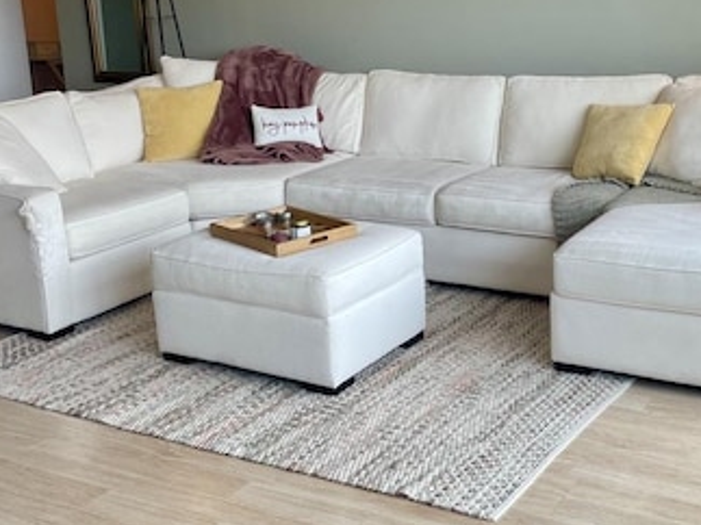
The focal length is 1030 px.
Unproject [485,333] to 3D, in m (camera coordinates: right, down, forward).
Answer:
(0.49, 0.26, 3.75)

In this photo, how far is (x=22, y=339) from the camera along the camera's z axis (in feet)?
13.0

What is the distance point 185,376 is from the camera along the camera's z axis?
11.6 ft

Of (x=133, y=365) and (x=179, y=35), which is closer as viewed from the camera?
(x=133, y=365)

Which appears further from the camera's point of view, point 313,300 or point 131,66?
point 131,66

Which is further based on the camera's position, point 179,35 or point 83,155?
point 179,35

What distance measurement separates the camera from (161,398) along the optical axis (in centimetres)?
337

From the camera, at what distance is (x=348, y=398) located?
3.25 metres

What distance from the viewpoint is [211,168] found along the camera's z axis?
15.5ft

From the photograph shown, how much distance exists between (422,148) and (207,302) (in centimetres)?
168

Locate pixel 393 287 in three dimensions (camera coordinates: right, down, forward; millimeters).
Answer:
(148, 82, 3454)

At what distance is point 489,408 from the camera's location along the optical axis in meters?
3.11

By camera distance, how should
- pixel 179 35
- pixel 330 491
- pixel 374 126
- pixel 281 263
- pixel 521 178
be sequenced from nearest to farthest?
pixel 330 491, pixel 281 263, pixel 521 178, pixel 374 126, pixel 179 35

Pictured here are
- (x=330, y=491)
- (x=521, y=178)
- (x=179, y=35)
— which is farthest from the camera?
(x=179, y=35)

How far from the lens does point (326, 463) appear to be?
2857 mm

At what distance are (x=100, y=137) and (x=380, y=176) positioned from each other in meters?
1.36

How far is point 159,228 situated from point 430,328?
1.24 m

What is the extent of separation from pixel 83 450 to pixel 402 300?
44.0 inches

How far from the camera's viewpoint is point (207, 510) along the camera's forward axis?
105 inches

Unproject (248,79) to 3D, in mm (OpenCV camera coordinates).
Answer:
(-507, -919, 5132)

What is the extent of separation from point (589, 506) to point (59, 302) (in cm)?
219

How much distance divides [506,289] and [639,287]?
3.44 ft

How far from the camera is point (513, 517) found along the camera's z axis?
8.31 feet
